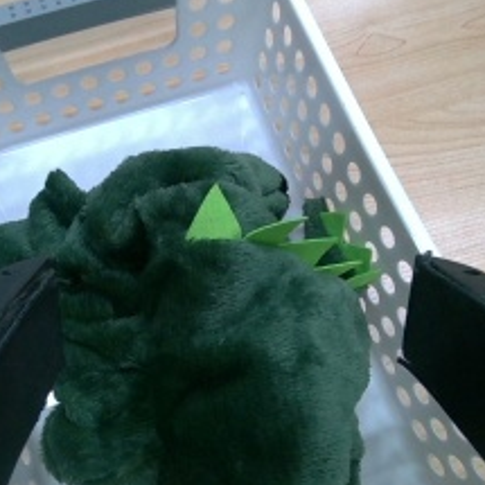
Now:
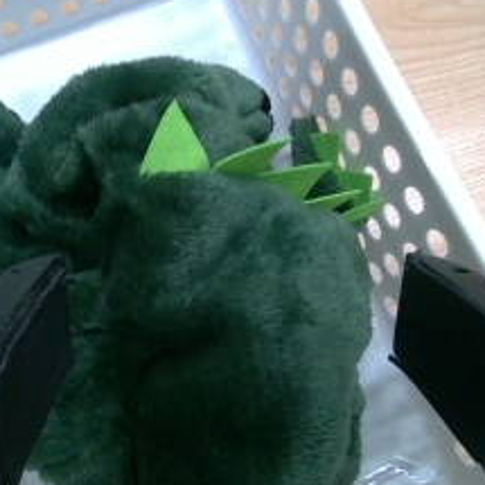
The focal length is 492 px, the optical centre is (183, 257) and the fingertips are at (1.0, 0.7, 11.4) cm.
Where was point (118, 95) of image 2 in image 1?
[168, 175]
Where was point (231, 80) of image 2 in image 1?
[256, 165]
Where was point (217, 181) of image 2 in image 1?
[248, 248]
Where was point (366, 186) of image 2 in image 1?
[366, 258]
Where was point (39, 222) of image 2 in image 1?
[92, 273]
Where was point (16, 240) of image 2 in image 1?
[70, 287]
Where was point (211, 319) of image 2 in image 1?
[240, 356]
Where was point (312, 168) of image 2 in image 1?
[322, 241]
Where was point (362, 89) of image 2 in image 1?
[363, 179]
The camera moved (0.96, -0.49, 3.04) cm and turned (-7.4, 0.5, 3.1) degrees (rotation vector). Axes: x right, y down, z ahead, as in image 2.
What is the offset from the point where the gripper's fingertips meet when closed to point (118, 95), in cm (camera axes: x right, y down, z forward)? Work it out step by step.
Same point in image 1: (168, 175)
Lens distortion: small
With the camera's turn undone = (168, 175) rotated by (7.4, -0.5, -3.1) degrees = (157, 109)
Parallax in x = 157 − 118 = 39 px
Pixels from centre = 157 − 183 = -26 px
Depth = (focal length × move right − pixels from centre × move ahead) / parallax = (492 × 0.96 − (-26) × 3.04) / 39 = (472.32 − (-79.04)) / 39 = 551.36 / 39 = 14.1 cm
Right of the camera = (x − centre x) × depth / focal length = (118 − 183) × 14.1 / 492 = -1.9 cm
Down from the camera = (y − centre y) × depth / focal length = (95 − 257) × 14.1 / 492 = -4.6 cm
Offset = (right, down, depth) − fingertips = (-1.9, -4.6, 14.1) − (1.0, 0.7, 11.4) = (-2.9, -5.3, 2.7) cm
Is that point where the fingertips would close? no
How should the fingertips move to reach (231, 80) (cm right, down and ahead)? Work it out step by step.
Same point in image 1: (256, 165)
Lens distortion: small
With the camera's turn undone = (256, 165) rotated by (7.4, -0.5, -3.1) degrees = (247, 94)
Parallax in x = 247 − 231 = 16 px
Pixels from centre = 247 − 183 = 64 px
Depth = (focal length × move right − pixels from centre × move ahead) / parallax = (492 × 0.96 − 64 × 3.04) / 16 = (472.32 − 194.56) / 16 = 277.76 / 16 = 17.4 cm
Right of the camera = (x − centre x) × depth / focal length = (231 − 183) × 17.4 / 492 = 1.7 cm
Down from the camera = (y − centre y) × depth / focal length = (80 − 257) × 17.4 / 492 = -6.3 cm
Offset = (right, down, depth) − fingertips = (1.7, -6.3, 17.4) − (1.0, 0.7, 11.4) = (0.7, -7.0, 6.0) cm
Is that point where the fingertips would close? no
